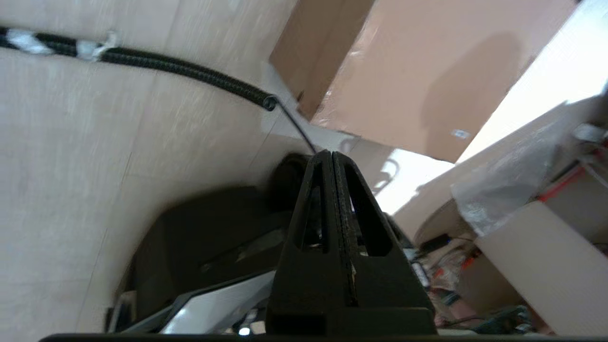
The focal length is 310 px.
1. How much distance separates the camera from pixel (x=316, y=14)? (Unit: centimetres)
38.8 centimetres
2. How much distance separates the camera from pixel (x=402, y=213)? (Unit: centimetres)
97.7 centimetres
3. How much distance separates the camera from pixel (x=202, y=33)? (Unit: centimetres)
40.6 centimetres
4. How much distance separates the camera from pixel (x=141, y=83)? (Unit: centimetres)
42.6 centimetres
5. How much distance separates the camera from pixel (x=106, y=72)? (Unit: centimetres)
40.1 centimetres
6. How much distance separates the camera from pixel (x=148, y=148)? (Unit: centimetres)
49.5 centimetres
